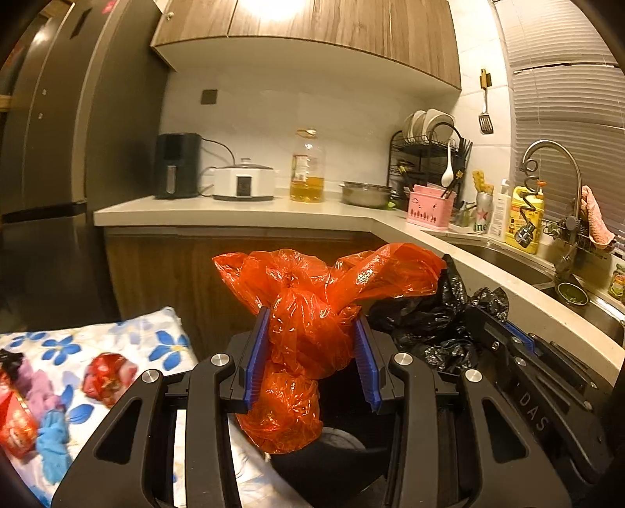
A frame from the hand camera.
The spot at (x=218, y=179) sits 914 mm from the camera.
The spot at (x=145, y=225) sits 646 mm from the camera.
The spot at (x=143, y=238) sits 668 mm from the camera.
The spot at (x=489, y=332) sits 108 mm from the camera.
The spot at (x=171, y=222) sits 663 mm from the camera.
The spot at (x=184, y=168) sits 907 mm from the camera.
